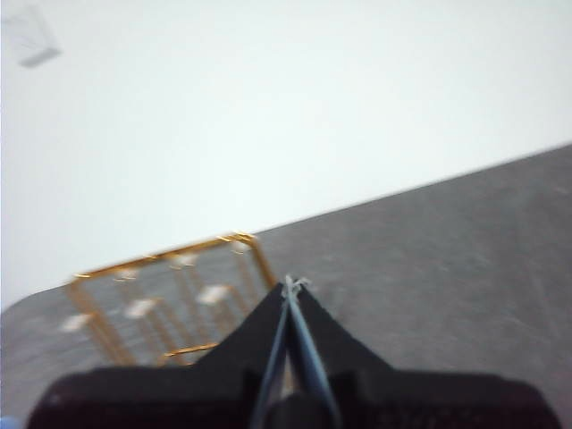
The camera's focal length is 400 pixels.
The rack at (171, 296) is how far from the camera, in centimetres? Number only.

72.7

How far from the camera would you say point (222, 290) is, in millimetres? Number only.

358

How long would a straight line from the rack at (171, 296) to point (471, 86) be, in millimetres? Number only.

639

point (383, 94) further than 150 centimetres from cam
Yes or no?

No

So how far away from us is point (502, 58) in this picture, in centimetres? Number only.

66.3

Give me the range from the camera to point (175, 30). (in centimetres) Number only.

71.1

